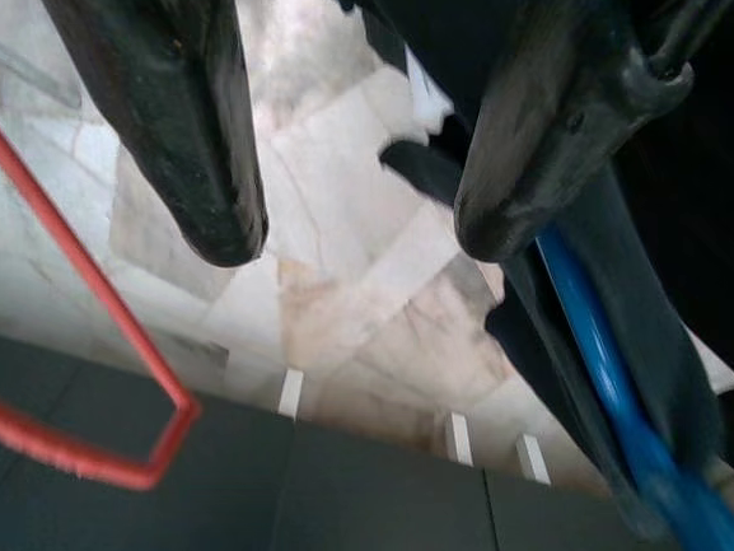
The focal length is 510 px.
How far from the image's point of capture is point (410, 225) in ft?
3.127

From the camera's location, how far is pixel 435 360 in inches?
44.73

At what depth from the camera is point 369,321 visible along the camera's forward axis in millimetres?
1079

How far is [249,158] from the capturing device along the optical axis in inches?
2.97

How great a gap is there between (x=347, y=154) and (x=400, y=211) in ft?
0.472

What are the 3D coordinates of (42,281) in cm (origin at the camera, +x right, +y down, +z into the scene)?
(-68.4, 1.3, 103.9)

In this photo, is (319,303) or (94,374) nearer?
(94,374)

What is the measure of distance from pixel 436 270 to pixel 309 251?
0.830 ft

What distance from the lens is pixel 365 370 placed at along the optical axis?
1.160 meters

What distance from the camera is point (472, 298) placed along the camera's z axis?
1040 millimetres

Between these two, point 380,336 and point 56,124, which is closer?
point 56,124

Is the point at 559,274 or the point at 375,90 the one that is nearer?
the point at 559,274

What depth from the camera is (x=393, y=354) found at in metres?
1.130

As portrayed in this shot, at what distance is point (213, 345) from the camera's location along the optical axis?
112.8 centimetres

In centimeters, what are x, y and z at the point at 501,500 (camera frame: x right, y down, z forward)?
(25.9, 43.3, 96.4)

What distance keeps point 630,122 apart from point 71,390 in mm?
967

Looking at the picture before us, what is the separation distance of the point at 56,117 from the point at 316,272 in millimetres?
534
